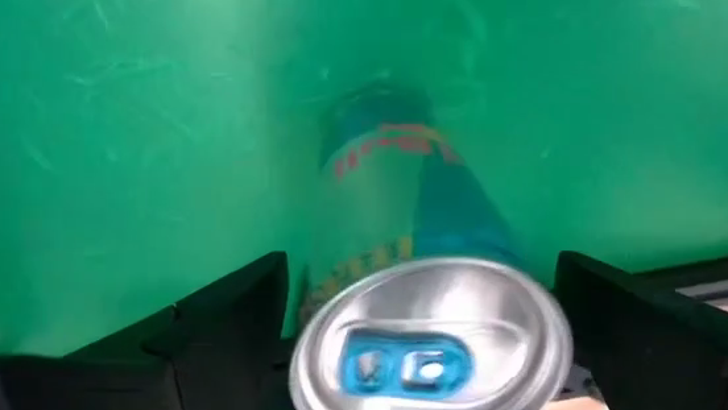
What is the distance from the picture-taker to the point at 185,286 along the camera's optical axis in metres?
0.214

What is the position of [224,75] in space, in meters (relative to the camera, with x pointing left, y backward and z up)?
(0.056, -0.174, 0.052)

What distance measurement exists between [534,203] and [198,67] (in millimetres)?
168

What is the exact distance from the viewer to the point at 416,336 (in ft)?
0.240

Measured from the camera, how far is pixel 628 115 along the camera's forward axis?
199mm

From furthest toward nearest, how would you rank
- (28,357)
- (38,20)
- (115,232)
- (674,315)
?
(115,232)
(38,20)
(674,315)
(28,357)

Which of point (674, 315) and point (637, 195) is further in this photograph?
point (637, 195)

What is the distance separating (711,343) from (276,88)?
0.162 meters

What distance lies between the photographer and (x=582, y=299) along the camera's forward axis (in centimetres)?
9.3

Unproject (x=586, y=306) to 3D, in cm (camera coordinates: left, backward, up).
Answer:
(-4.9, -9.1, -2.2)

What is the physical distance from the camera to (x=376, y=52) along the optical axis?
176mm

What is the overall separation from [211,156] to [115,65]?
0.162 ft

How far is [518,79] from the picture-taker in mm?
186

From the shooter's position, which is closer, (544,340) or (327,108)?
(544,340)

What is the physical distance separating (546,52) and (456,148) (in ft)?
0.187

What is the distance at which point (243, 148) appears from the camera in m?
0.188

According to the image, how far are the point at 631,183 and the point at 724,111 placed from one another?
2.21 inches

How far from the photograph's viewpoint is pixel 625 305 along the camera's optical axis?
78 millimetres

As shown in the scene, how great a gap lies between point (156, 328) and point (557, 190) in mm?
196

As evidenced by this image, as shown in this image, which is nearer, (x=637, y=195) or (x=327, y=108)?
(x=327, y=108)

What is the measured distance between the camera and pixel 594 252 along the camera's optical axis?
0.762 ft

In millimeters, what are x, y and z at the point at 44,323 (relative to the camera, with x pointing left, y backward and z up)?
(156, -214, -58)

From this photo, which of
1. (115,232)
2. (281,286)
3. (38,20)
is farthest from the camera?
(115,232)
